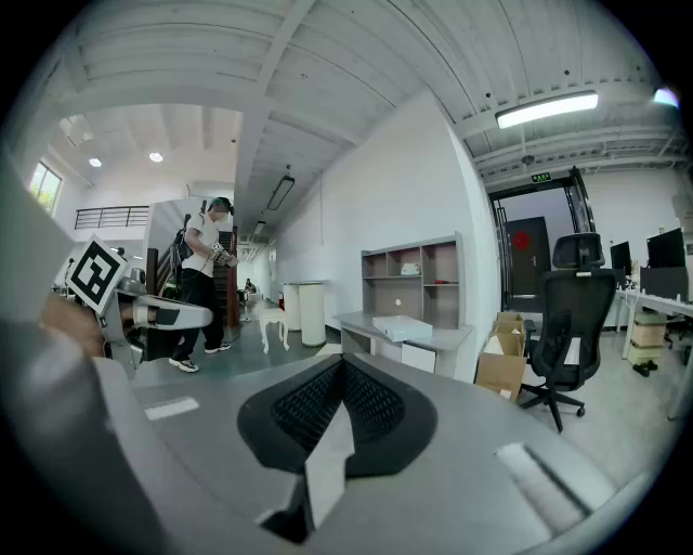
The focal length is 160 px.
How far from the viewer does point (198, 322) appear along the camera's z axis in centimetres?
17.3

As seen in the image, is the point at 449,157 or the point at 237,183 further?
the point at 237,183

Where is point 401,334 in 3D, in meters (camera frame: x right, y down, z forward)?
(0.285, 0.309, 0.798)

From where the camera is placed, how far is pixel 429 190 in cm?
111.8

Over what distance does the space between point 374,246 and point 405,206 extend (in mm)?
488

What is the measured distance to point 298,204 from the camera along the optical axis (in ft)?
10.713

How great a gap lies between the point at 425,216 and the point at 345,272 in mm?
1108

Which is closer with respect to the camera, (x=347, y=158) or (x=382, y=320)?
(x=382, y=320)

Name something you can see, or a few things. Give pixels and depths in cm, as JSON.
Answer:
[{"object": "white folder", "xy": [403, 326], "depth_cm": 85.1}]

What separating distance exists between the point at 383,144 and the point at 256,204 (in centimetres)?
308.4

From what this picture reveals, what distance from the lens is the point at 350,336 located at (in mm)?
1438

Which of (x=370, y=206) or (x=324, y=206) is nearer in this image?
(x=370, y=206)

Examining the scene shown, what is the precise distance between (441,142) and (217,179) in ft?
20.426

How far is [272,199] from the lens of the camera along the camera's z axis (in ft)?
8.645

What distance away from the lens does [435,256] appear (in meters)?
1.116

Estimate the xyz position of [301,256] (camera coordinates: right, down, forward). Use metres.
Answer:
(-0.840, -0.345, 3.047)

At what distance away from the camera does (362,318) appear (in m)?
1.358

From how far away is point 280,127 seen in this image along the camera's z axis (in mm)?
1524
